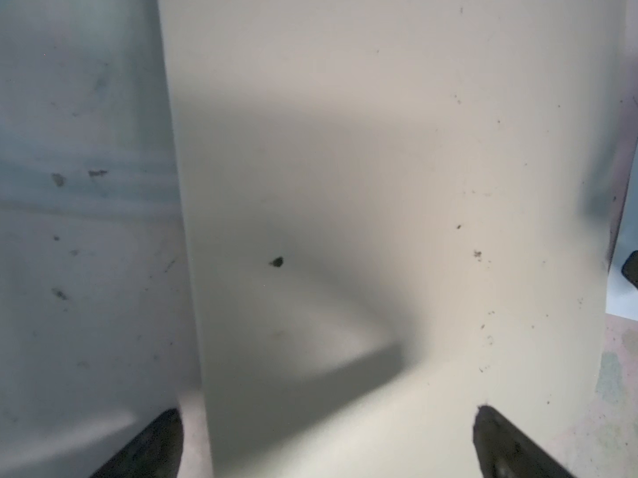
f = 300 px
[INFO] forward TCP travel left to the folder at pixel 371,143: 1.9 in
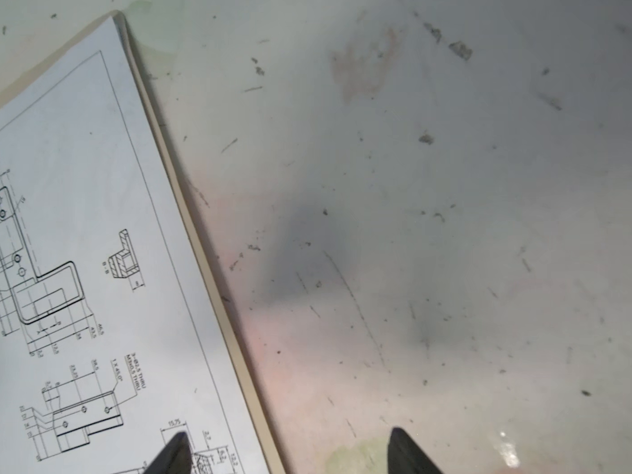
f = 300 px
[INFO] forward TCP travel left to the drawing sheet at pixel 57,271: 3.3 in
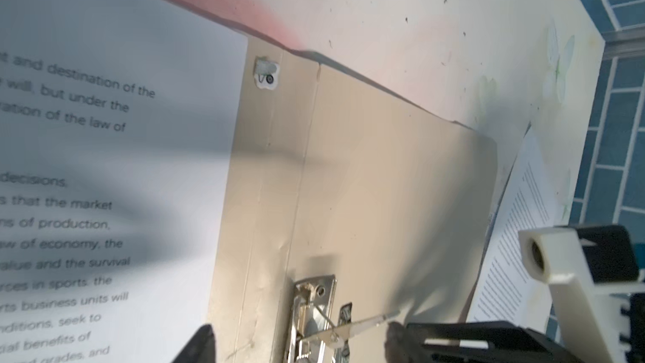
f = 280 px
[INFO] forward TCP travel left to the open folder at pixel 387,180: 4.1 in
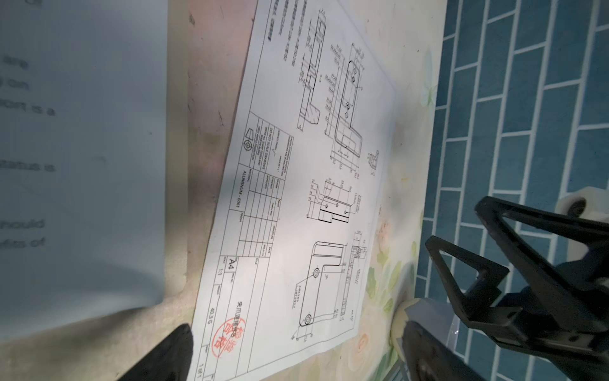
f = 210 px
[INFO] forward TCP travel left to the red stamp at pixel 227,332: 1.1 in
